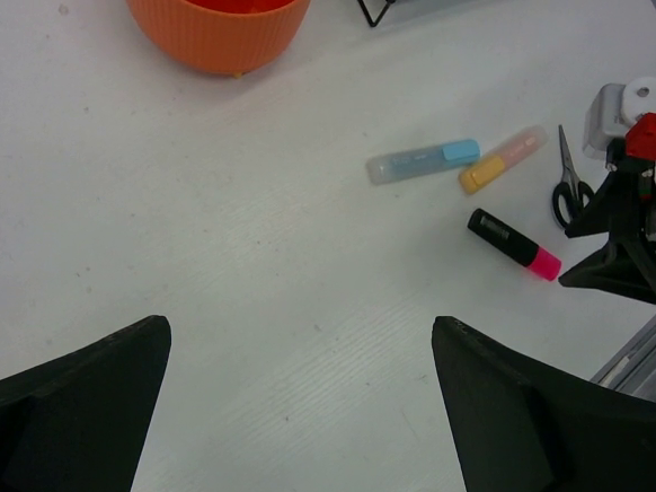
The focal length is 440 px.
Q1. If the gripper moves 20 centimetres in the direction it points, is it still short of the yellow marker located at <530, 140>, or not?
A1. yes

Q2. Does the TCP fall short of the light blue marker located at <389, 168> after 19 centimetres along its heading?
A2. yes

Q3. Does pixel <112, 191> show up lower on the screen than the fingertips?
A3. No.

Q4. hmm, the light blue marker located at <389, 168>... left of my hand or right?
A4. To grasp the light blue marker located at <389, 168>, the jaws have to slide right.

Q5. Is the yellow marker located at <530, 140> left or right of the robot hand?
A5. For alignment with the yellow marker located at <530, 140>, the direction of travel is right.

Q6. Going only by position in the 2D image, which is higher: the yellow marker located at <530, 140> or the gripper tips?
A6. The yellow marker located at <530, 140> is higher in the 2D image.

